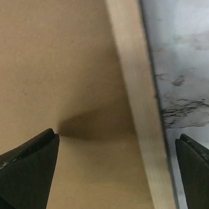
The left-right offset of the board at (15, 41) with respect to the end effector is 5.9 cm left.
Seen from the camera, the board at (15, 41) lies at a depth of 13.9 cm.
